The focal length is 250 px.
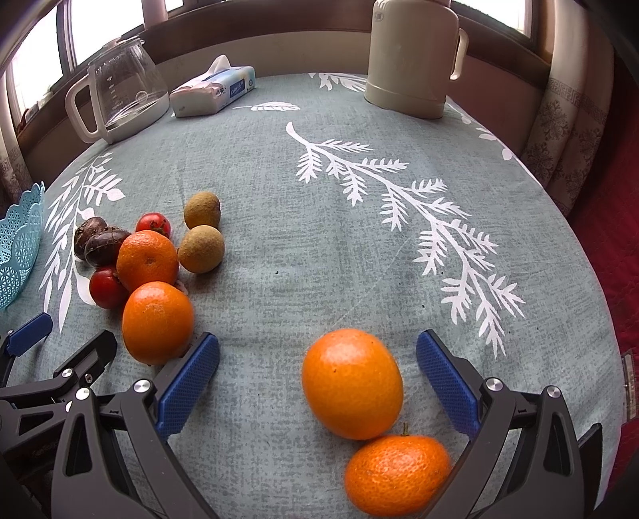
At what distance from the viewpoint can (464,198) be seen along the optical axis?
0.172m

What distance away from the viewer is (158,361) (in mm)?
91

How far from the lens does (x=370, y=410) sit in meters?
0.069

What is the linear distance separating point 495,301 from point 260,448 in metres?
0.149

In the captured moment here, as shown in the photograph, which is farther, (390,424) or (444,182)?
(444,182)

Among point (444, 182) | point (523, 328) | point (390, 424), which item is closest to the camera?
point (390, 424)

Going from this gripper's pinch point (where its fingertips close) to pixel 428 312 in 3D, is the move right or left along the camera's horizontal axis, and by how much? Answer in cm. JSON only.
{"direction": "right", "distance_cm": 5.8}

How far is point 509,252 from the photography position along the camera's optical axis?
0.458 ft

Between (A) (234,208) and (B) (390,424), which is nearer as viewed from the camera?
(B) (390,424)

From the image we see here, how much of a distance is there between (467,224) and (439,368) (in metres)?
0.117

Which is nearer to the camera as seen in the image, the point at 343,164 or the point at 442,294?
the point at 442,294

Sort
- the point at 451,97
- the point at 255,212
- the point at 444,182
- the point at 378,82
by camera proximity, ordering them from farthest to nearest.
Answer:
the point at 451,97, the point at 378,82, the point at 444,182, the point at 255,212

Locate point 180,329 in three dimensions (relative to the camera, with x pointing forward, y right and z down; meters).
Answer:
(0.097, -0.062, 0.030)

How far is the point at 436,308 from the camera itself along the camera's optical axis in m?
0.120

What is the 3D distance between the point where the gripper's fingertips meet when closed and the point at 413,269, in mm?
64

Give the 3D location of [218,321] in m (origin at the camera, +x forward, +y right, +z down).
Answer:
(0.118, -0.052, 0.030)

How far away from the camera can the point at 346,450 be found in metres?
0.082

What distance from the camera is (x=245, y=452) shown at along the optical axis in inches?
3.17

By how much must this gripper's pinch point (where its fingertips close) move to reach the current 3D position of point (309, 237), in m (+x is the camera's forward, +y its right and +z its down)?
(0.019, -0.006, -0.052)

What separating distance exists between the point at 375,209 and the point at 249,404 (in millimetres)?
138

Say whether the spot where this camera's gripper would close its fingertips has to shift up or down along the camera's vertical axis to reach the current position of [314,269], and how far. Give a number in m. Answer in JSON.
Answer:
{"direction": "up", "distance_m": 0.033}

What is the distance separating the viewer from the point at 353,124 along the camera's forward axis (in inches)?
9.23

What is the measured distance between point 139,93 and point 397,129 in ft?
1.412

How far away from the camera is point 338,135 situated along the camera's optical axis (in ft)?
0.719

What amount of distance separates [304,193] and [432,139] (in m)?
0.174

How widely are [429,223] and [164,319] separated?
6.56 inches

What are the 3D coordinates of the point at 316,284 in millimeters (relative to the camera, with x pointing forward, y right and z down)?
(131, -1, 11)
